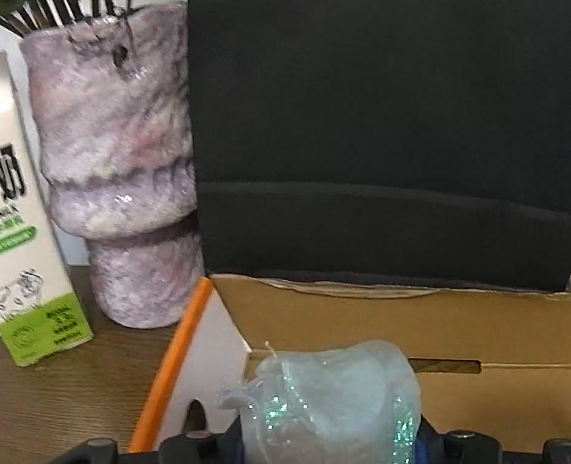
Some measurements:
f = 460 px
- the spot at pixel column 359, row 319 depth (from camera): 29.0 centimetres.
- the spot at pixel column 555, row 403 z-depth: 26.2 centimetres.
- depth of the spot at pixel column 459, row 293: 26.9 centimetres.
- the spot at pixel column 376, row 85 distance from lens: 24.1 centimetres.
